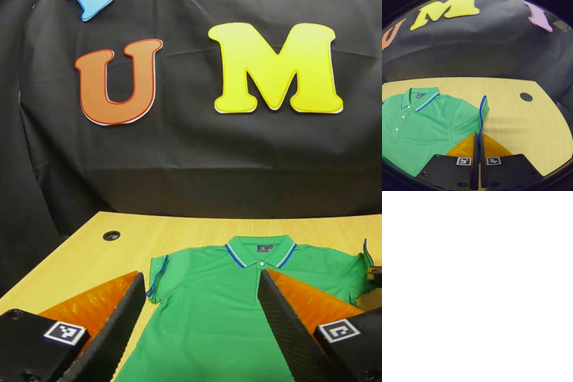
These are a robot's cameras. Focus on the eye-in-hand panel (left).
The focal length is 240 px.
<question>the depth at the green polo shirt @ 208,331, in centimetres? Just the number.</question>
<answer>31.5</answer>
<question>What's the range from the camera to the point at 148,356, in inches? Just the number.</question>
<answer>10.6</answer>
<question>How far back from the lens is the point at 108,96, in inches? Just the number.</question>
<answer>24.9</answer>
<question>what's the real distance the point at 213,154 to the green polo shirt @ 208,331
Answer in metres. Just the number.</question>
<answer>0.478</answer>
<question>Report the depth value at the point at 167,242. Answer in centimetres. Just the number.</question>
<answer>59.3</answer>
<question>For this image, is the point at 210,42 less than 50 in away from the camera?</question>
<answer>Yes.</answer>
